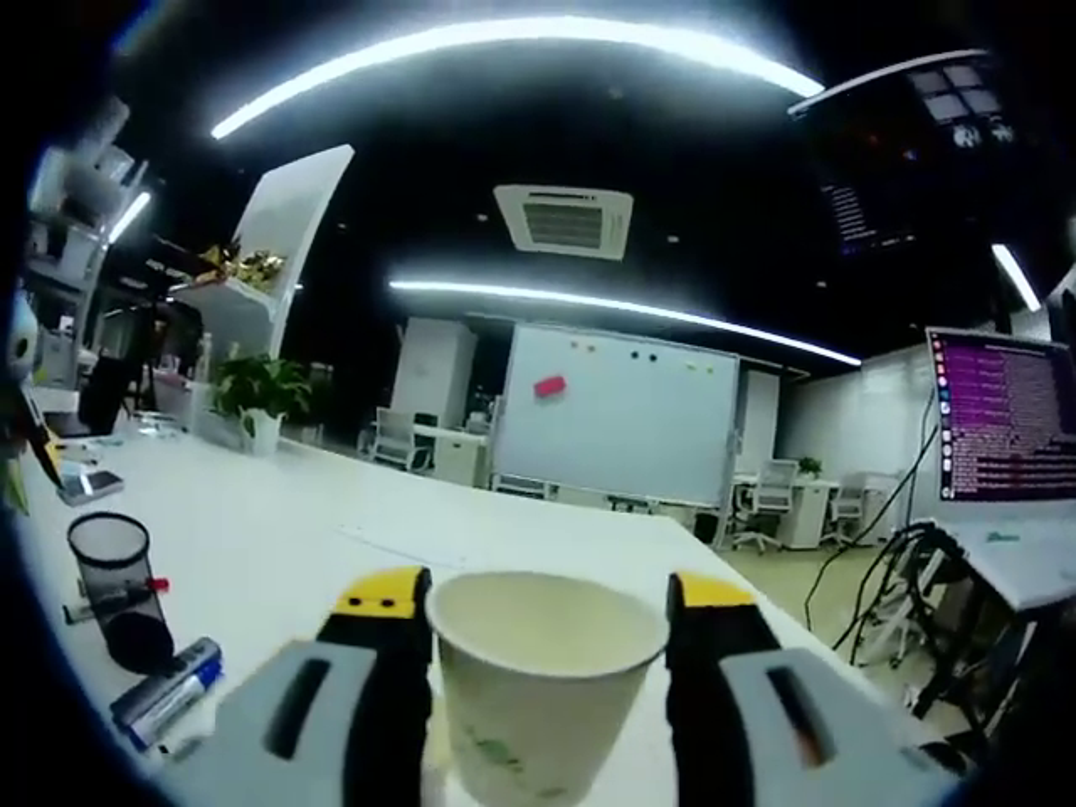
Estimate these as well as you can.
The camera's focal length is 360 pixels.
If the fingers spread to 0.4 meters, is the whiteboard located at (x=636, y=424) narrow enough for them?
no
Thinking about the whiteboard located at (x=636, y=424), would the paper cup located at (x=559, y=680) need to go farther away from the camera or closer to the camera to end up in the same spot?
farther
